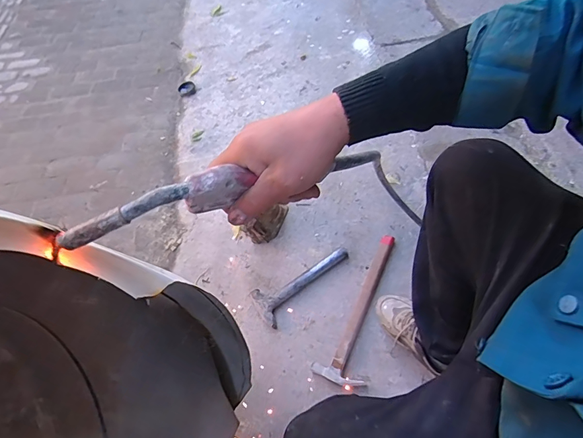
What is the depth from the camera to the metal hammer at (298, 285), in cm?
107.4
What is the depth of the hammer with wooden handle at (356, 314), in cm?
97.5
